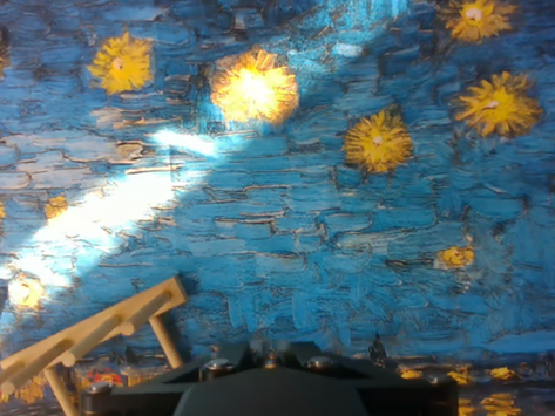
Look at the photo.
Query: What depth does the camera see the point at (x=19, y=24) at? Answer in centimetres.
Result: 41cm.
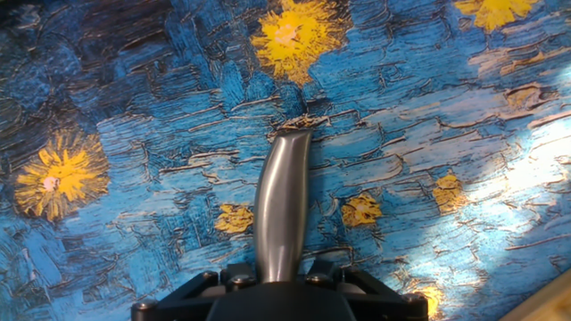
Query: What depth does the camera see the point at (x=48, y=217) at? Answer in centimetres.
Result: 26cm.
